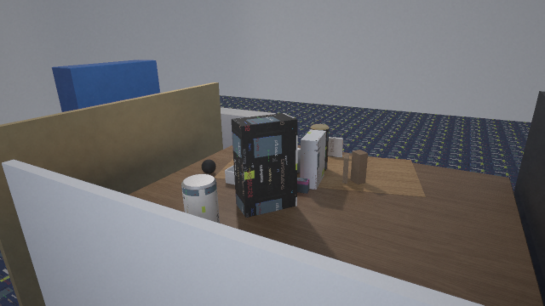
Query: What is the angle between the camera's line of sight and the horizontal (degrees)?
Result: 20°
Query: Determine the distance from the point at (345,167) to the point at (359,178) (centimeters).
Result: 5 cm
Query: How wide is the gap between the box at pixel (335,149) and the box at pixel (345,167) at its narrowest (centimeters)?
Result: 16 cm
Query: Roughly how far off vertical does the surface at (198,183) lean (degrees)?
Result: 88°
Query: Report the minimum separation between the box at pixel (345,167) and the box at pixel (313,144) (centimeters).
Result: 5 cm
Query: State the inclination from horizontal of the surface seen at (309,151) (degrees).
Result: 90°
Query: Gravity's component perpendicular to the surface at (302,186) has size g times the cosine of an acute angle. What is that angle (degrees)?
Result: 90°
